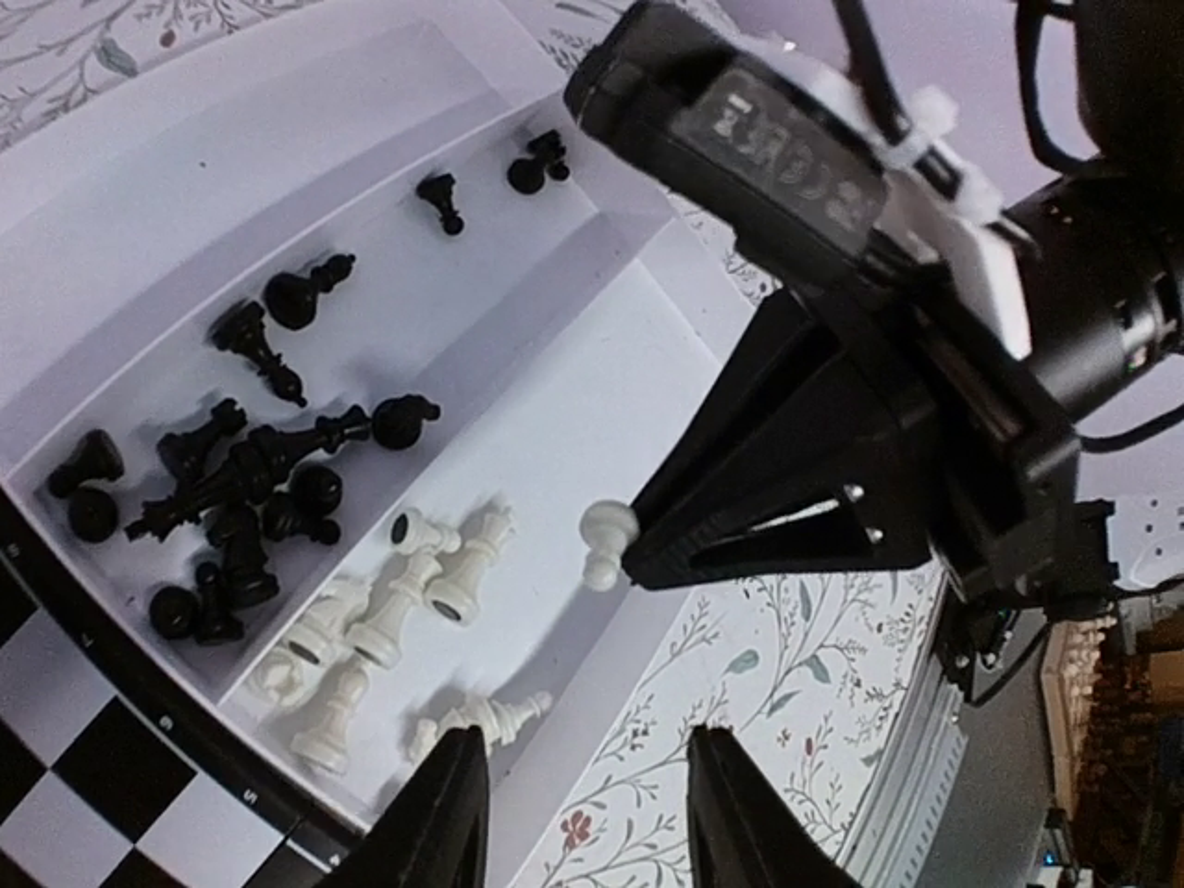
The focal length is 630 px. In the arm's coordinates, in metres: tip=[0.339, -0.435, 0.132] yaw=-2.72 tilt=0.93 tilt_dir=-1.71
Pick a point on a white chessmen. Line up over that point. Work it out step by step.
White chessmen: pixel (611, 528)
Spot straight below the gripper: (377, 686)
Gap right in the picture ~ 0.034 m
Gap up in the picture ~ 0.046 m
Picture right, in the arm's axes = (cos(yaw), sin(yaw)) = (cos(-2.72), sin(-2.72)) = (-0.912, -0.409)
Picture up, in the arm's axes = (-sin(yaw), cos(yaw)) = (0.409, -0.912)
Move = gap right * picture right + gap up * picture up = 0.034 * (-0.912, -0.409) + 0.046 * (0.409, -0.912) = (-0.012, -0.056) m
Goal = tip + move = (0.339, -0.435) + (-0.012, -0.056) = (0.327, -0.491) m
Distance to move = sqrt((-0.012)**2 + (-0.056)**2) = 0.057 m
Already lined up (within 0.02 m)? 0.057 >= 0.02, so no
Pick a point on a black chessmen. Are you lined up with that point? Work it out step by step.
Black chessmen: pixel (235, 333)
Spot straight below the gripper: (377, 686)
Gap right in the picture ~ -0.059 m
Gap up in the picture ~ 0.102 m
Picture right, in the arm's axes = (cos(yaw), sin(yaw)) = (cos(-2.72), sin(-2.72)) = (-0.912, -0.409)
Picture up, in the arm's axes = (-sin(yaw), cos(yaw)) = (0.409, -0.912)
Move = gap right * picture right + gap up * picture up = -0.059 * (-0.912, -0.409) + 0.102 * (0.409, -0.912) = (0.096, -0.069) m
Goal = tip + move = (0.339, -0.435) + (0.096, -0.069) = (0.435, -0.504) m
Distance to move = sqrt(0.096**2 + (-0.069)**2) = 0.118 m
Lined up (within 0.02 m)? 0.118 >= 0.02, so no
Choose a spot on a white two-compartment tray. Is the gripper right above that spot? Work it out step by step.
White two-compartment tray: pixel (568, 328)
Spot straight below the gripper: (377, 686)
Gap right in the picture ~ 0.071 m
Gap up in the picture ~ 0.144 m
Picture right, in the arm's axes = (cos(yaw), sin(yaw)) = (cos(-2.72), sin(-2.72)) = (-0.912, -0.409)
Picture up, in the arm's axes = (-sin(yaw), cos(yaw)) = (0.409, -0.912)
Move = gap right * picture right + gap up * picture up = 0.071 * (-0.912, -0.409) + 0.144 * (0.409, -0.912) = (-0.006, -0.160) m
Goal = tip + move = (0.339, -0.435) + (-0.006, -0.160) = (0.333, -0.595) m
Distance to move = sqrt((-0.006)**2 + (-0.160)**2) = 0.160 m
Lined up (within 0.02 m)? 0.160 >= 0.02, so no
